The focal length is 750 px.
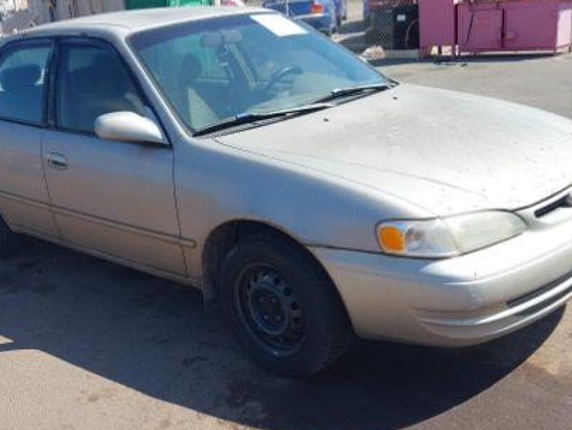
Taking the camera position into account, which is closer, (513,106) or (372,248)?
(372,248)

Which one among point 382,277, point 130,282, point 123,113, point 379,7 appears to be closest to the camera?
point 382,277

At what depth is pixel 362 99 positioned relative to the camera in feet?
13.7

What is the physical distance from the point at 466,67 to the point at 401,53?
2.26 metres

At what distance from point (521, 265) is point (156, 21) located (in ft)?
8.09

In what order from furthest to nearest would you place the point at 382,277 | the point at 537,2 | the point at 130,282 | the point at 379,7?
the point at 379,7
the point at 537,2
the point at 130,282
the point at 382,277

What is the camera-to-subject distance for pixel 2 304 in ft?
15.2

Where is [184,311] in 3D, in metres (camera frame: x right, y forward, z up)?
(-0.59, 4.35, -0.56)

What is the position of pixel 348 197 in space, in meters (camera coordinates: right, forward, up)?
(0.25, 3.05, 0.07)

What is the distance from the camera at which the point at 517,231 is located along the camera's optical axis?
9.98 ft

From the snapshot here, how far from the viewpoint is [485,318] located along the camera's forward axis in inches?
117

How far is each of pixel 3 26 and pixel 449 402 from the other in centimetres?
2083

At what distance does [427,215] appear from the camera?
292 cm

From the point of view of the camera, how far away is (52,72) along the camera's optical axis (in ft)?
14.6

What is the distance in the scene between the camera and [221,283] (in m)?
3.60

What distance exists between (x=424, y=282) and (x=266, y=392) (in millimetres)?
992

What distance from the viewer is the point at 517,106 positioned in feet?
13.7

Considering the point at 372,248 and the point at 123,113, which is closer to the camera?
the point at 372,248

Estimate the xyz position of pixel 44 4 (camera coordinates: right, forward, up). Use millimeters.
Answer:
(-5510, 16949, 4790)

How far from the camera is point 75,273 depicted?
5.08 m

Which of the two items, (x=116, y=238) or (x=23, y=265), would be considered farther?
(x=23, y=265)

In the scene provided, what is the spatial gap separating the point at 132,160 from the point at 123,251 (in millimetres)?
575

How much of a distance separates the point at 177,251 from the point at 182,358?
55cm
